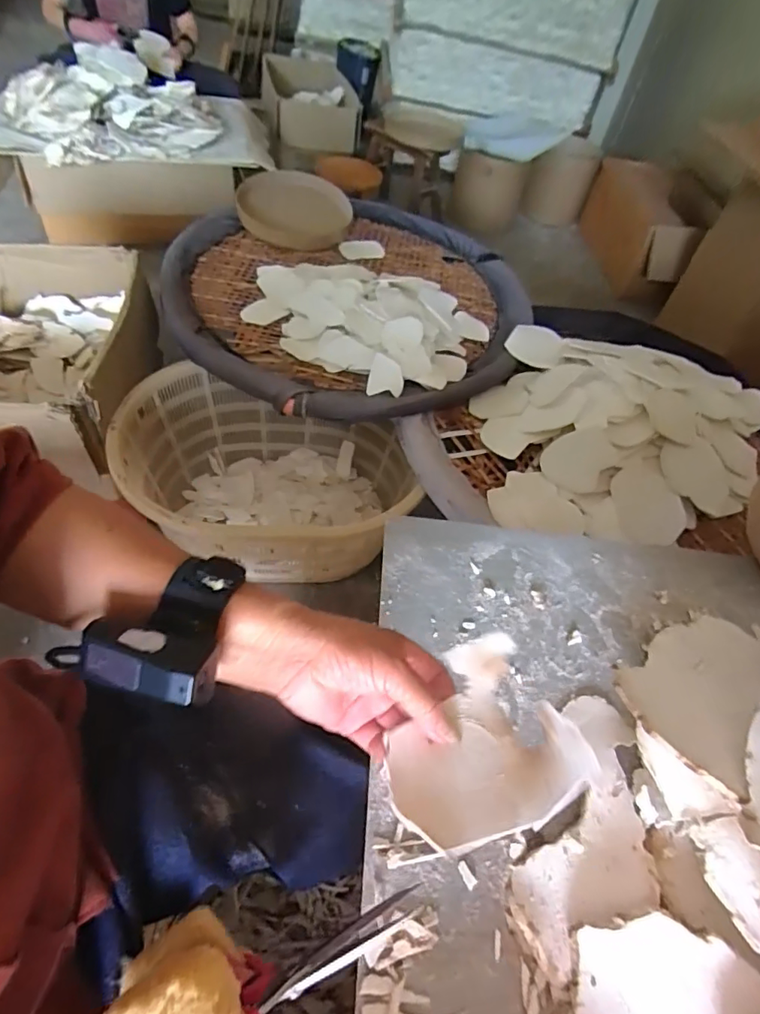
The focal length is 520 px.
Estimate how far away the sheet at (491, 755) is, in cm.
31.2
